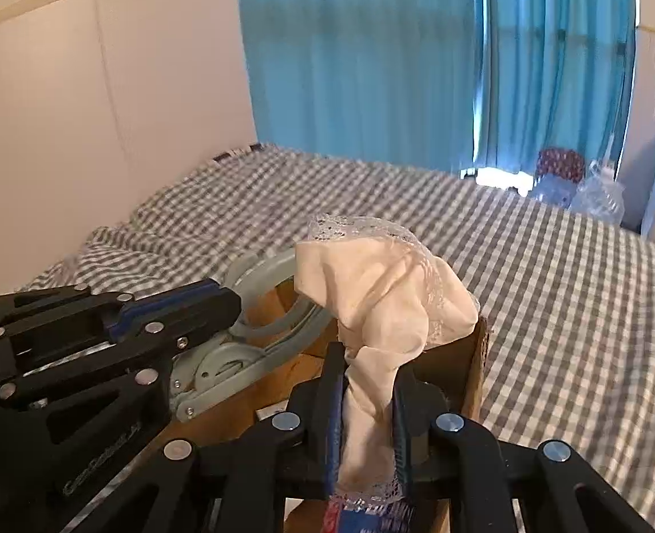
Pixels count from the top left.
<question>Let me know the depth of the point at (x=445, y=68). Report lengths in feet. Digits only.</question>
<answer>4.6</answer>
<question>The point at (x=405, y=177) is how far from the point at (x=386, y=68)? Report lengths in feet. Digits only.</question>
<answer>2.6</answer>
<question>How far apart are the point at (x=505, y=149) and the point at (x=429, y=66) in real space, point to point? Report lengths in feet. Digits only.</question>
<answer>2.9</answer>
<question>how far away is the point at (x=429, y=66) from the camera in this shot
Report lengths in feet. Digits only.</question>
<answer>4.3</answer>
